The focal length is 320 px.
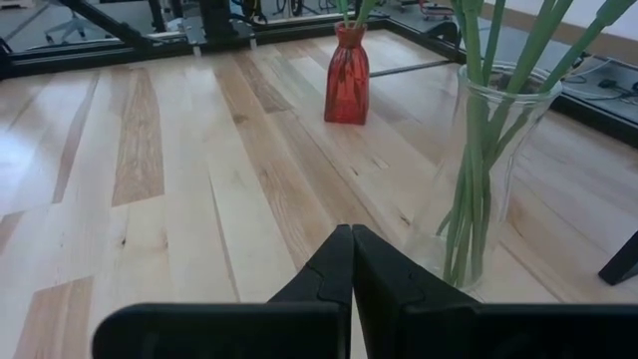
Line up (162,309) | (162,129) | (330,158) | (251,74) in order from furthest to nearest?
(251,74) → (162,129) → (330,158) → (162,309)

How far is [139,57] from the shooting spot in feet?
1.901

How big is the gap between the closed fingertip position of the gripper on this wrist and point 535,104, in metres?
0.108

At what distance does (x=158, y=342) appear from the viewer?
0.120 ft

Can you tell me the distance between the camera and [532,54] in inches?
5.71

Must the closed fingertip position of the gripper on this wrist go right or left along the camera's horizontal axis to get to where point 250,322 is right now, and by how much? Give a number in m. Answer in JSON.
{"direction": "left", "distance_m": 0.018}

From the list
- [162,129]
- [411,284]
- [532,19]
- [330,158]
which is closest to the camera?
[411,284]

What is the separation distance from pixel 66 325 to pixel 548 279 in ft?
1.081

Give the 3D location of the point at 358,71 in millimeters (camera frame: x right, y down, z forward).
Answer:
(43, -125, 367)

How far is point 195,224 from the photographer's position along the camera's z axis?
27.5cm

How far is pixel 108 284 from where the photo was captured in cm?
22.9

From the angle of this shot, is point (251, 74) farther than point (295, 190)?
Yes

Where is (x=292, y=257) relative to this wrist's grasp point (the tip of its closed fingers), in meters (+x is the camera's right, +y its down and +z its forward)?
(-0.032, 0.040, 0.138)

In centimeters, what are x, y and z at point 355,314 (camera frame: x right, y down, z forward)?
(2.3, 8.7, 21.1)

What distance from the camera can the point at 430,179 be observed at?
320mm

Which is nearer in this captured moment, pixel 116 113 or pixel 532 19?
pixel 532 19

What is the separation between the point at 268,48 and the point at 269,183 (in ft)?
1.349

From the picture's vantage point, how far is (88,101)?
46.1cm

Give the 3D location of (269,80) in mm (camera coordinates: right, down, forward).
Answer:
(-80, -159, 510)

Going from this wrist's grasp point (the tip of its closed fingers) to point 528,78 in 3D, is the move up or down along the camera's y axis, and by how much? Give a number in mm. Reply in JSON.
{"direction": "up", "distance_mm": 67}

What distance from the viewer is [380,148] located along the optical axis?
0.362 m

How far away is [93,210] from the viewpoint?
0.288 metres

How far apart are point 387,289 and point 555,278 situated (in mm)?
233

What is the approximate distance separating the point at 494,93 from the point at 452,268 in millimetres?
123

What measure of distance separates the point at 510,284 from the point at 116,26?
66.7 centimetres

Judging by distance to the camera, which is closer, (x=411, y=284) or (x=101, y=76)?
(x=411, y=284)

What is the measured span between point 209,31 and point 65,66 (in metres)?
0.249
